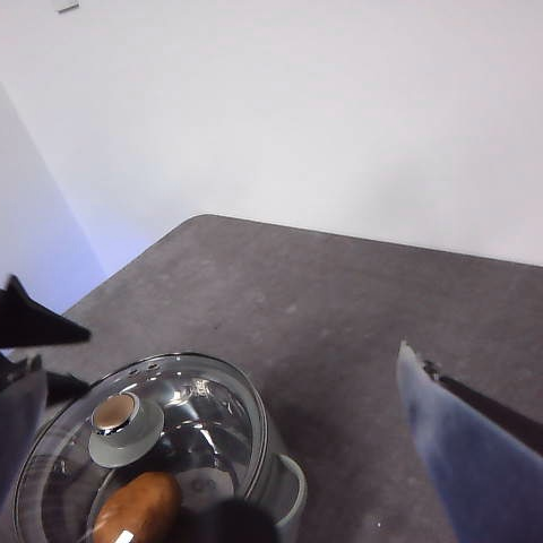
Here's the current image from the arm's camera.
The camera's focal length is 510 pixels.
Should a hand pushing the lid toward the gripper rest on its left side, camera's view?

Yes.

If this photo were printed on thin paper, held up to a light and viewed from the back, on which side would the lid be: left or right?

Right.

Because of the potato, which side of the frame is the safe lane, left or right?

Right.

